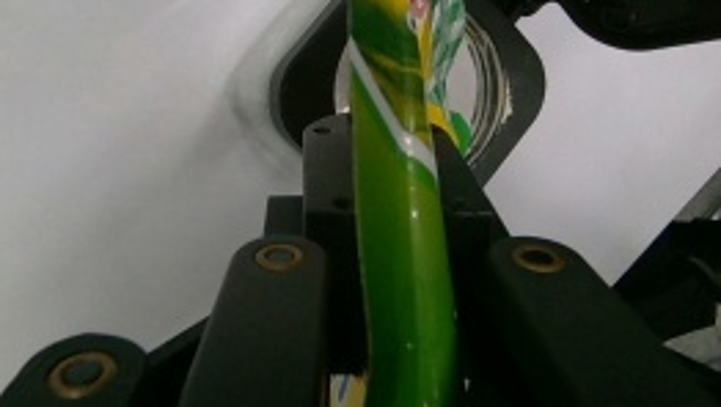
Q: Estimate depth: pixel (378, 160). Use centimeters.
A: 7.9cm
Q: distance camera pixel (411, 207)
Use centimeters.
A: 7.8cm
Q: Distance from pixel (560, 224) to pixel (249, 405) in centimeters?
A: 28.5cm
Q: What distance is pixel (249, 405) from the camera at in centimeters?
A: 5.6cm
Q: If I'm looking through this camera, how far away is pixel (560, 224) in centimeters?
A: 31.8cm
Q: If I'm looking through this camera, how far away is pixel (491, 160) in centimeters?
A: 19.3cm
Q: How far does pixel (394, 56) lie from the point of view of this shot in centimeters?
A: 7.9cm
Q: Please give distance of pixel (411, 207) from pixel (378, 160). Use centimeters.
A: 0.7cm
